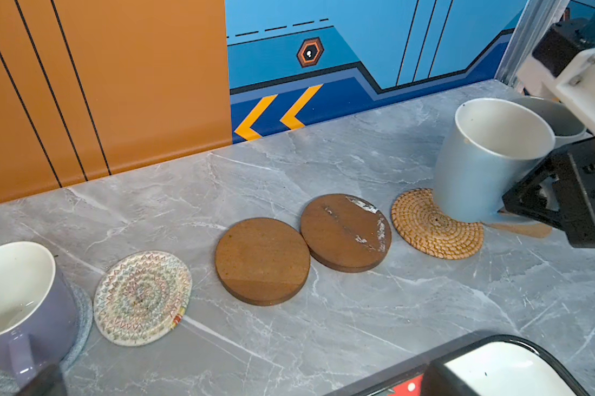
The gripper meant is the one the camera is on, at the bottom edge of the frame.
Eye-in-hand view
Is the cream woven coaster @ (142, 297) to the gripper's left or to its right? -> Looks like left.
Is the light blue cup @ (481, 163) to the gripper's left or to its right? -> Looks like right.
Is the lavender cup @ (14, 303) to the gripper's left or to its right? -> Looks like left.
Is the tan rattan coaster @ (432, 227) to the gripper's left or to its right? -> Looks like right.
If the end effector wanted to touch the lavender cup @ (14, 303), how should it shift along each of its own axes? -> The hand-frame displacement from the fingertips to the lavender cup @ (14, 303) is 23.0 cm left, 18.4 cm down and 21.8 cm forward.
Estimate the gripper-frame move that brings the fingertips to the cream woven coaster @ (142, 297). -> You'd move 10.7 cm left, 19.5 cm down and 23.6 cm forward.
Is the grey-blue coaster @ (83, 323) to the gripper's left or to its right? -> Looks like left.
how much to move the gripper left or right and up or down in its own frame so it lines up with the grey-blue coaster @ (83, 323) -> To line the gripper up with the grey-blue coaster @ (83, 323) in its own frame, it should move 16.5 cm left and 20.7 cm down.
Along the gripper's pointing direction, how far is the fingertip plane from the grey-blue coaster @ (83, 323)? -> About 21.5 cm along the axis.
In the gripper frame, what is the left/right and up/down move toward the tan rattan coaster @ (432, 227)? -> To line the gripper up with the tan rattan coaster @ (432, 227) in its own frame, it should move 23.8 cm right and 16.7 cm down.
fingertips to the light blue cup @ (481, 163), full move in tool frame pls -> Using the gripper's own axes, the move from the fingertips to the light blue cup @ (481, 163) is 21.7 cm right, 4.8 cm down and 23.5 cm forward.
